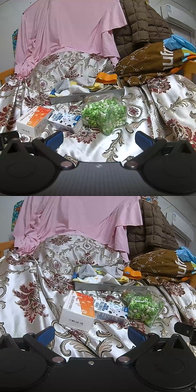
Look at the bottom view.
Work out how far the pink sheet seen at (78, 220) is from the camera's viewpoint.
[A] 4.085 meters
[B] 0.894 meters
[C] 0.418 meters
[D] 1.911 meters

[B]

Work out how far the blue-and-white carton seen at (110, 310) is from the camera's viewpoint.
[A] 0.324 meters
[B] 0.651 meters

[A]

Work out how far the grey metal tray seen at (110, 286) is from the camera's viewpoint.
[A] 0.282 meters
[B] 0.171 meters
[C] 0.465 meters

[C]

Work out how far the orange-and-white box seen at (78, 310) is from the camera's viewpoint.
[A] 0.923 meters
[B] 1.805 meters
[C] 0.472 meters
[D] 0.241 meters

[D]

